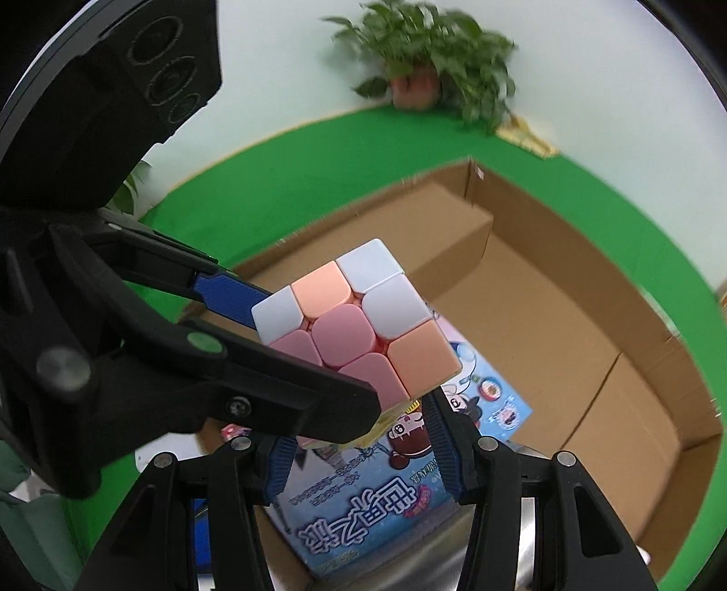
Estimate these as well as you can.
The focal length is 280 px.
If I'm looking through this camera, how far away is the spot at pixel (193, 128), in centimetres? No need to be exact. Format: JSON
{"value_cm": 47}

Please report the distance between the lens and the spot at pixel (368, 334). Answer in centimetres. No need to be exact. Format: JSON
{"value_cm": 10}

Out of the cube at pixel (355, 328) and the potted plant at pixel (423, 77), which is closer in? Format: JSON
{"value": "cube"}

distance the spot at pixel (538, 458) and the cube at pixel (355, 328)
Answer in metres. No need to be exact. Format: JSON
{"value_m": 0.08}

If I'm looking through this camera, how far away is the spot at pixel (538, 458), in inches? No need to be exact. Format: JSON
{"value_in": 3}

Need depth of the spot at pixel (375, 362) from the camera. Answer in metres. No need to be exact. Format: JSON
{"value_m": 0.10}

